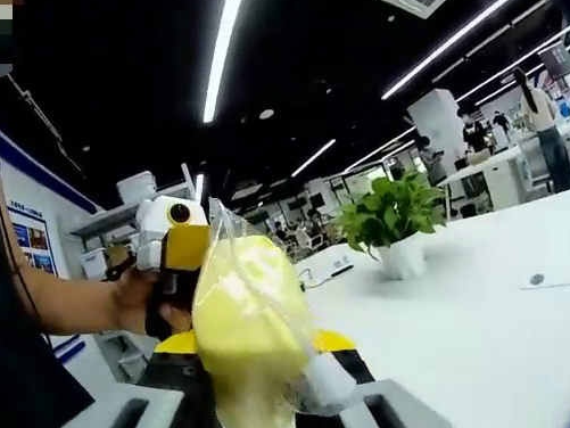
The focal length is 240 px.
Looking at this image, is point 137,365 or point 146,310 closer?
point 146,310

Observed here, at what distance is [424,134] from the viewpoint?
4.667 meters

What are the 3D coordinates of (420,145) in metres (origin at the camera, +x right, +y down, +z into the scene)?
(3.229, -1.623, 4.851)

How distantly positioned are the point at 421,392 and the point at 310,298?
2.224 ft

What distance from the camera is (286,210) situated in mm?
6036

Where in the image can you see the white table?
(482, 330)

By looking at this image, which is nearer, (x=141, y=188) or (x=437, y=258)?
(x=437, y=258)

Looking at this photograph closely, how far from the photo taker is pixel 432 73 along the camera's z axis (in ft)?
12.094

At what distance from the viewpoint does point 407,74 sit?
128.86 inches

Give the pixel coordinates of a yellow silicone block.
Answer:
(240, 326)

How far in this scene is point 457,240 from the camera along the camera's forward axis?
71.9cm

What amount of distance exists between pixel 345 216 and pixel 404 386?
546 millimetres

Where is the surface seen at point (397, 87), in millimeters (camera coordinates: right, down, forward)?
(2133, -2318, 3617)

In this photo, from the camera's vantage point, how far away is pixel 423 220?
1.999 feet

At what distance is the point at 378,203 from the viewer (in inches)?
25.94

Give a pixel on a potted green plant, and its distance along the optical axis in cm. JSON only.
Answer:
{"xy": [389, 215], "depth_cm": 61.5}

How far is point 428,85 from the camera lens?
13.653 feet

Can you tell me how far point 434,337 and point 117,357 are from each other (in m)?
2.775

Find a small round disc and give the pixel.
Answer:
(537,278)

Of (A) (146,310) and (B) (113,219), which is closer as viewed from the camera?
(A) (146,310)

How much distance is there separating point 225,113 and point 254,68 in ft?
2.852
